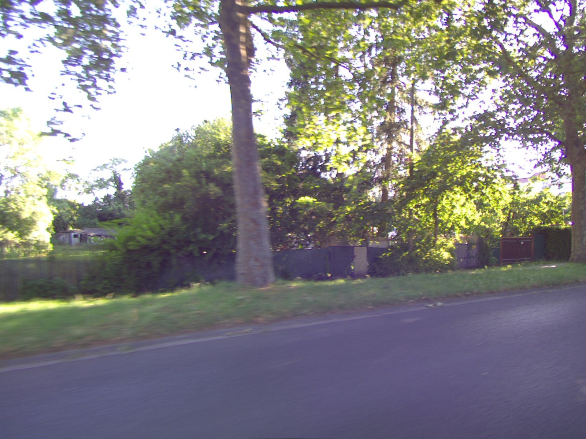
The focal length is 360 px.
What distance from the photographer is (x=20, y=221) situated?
32299 mm

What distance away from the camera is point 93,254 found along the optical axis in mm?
11874

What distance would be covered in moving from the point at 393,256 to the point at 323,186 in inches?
184

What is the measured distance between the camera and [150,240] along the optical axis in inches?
459

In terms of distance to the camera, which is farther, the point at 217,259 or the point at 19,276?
the point at 217,259

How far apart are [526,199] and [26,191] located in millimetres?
43295

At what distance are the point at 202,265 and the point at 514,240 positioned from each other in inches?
848

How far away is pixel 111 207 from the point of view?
165ft

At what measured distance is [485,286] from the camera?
8.27 meters

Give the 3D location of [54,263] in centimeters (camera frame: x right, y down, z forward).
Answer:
(-736, 130, 1116)

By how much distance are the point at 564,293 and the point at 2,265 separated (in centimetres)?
1505

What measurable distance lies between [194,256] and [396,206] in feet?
32.8

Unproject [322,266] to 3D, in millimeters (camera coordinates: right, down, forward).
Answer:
(1297, 2023, 16105)

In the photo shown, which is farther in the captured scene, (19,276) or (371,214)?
(371,214)

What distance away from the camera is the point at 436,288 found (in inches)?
300

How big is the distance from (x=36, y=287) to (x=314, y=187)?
1204cm

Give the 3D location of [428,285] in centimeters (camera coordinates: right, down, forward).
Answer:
(305, 143, 809)

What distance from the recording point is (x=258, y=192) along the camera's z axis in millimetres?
7326

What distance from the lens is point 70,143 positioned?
816 centimetres

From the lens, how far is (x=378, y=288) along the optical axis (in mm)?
7665

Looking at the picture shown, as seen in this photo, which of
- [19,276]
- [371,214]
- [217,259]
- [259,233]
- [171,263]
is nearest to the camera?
[259,233]

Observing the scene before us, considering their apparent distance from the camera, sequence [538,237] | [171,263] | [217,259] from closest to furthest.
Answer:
1. [171,263]
2. [217,259]
3. [538,237]
